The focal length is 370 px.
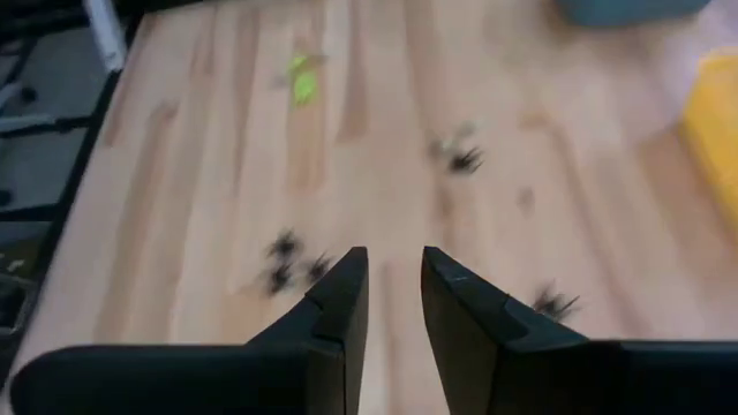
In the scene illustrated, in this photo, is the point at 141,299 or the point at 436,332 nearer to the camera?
the point at 436,332

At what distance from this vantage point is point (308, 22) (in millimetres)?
465

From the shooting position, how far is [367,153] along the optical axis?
0.357 metres

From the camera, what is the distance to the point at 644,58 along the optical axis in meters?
0.352

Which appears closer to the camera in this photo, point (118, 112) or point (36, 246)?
point (36, 246)

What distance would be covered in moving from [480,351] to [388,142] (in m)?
0.303

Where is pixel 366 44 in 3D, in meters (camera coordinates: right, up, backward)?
(0.000, 0.183, -0.428)

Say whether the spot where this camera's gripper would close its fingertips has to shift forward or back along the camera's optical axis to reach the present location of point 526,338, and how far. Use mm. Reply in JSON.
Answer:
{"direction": "back", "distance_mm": 49}

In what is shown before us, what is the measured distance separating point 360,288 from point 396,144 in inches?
11.35

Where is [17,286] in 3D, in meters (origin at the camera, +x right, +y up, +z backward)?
(-0.307, -0.072, -0.328)

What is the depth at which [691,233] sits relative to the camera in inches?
10.79

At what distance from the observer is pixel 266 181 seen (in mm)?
363

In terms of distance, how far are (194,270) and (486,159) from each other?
0.908 feet

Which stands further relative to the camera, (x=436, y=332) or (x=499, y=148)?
(x=499, y=148)

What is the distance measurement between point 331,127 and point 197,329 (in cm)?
22.0

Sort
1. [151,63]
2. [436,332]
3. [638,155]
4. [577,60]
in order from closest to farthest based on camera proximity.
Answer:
1. [436,332]
2. [638,155]
3. [577,60]
4. [151,63]

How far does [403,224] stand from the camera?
0.317 meters

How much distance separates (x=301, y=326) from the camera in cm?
6.3

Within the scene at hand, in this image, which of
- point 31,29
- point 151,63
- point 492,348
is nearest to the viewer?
point 492,348

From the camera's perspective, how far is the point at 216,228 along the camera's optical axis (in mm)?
348

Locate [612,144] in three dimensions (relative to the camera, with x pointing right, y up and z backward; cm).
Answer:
(21.0, 5.1, -31.7)

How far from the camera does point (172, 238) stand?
0.352 m

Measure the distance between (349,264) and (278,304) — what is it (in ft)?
0.760

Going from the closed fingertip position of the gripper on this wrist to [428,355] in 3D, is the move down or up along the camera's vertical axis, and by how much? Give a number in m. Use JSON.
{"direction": "down", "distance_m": 0.089}

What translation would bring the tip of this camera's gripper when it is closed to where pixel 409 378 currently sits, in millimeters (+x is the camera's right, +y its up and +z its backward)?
(20, -103, -154)

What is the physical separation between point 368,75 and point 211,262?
0.247 meters

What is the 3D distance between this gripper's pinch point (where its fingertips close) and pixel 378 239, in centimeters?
20.6
